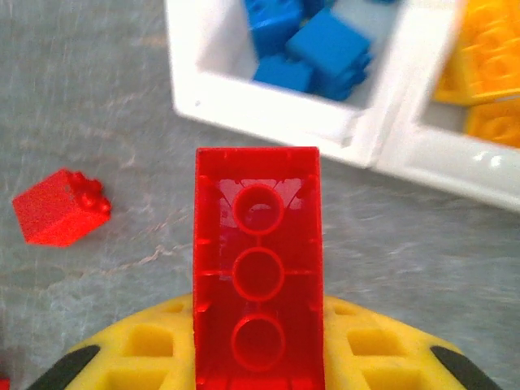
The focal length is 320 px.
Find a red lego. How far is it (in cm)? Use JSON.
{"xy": [258, 263], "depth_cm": 7.3}
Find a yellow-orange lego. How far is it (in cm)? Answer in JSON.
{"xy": [493, 122], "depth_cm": 17.0}
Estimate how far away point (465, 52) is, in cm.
16.5
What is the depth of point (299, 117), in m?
0.168
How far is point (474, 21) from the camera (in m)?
0.168
